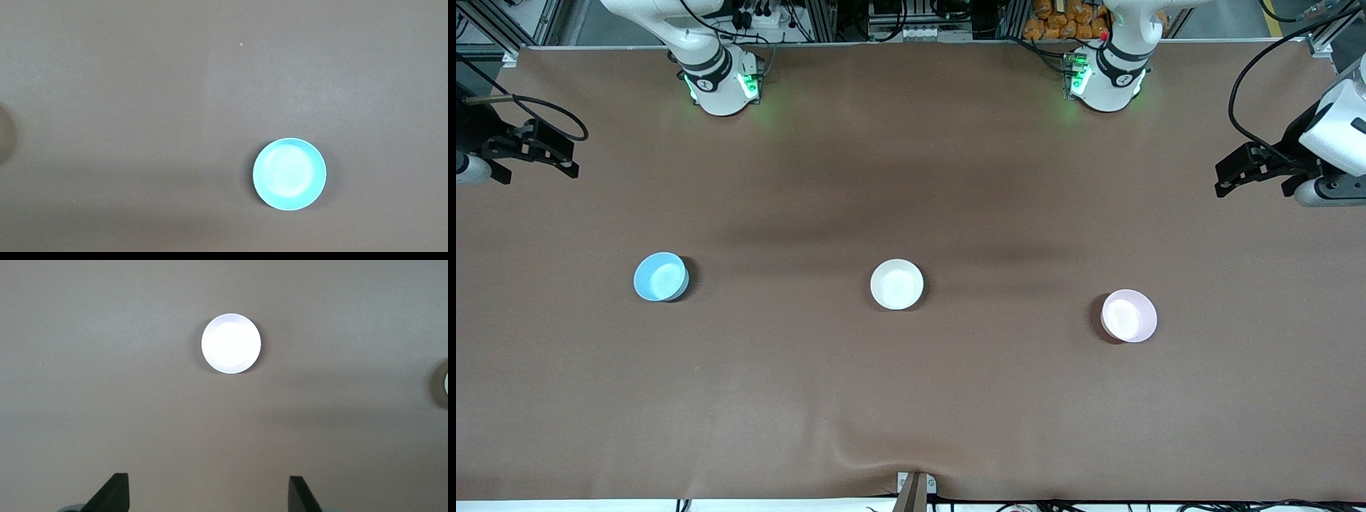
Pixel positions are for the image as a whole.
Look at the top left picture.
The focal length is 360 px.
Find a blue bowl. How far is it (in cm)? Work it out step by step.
Position in the image: (288, 173)
Opposite edges: (253, 174), (327, 174)
Size in pixels = 327 − 253 = 74 px
Actual size ≈ 12.3 cm
Depth = focal length × actual size / size in pixels = 360 × 12.3 / 74 = 59.8 cm
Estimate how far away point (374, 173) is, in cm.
62.7
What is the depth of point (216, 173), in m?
0.625
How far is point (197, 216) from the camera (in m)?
0.636
